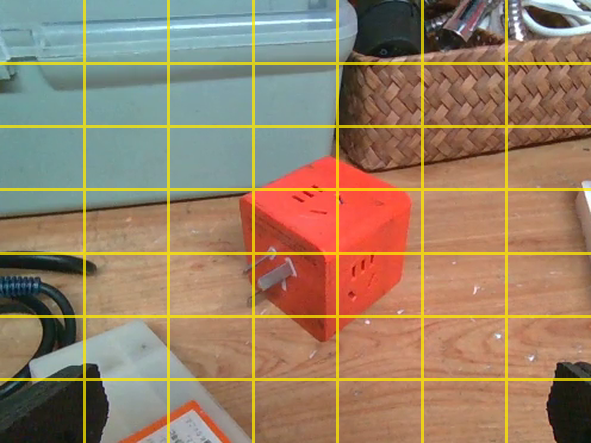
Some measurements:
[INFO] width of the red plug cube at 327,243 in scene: 3 inches
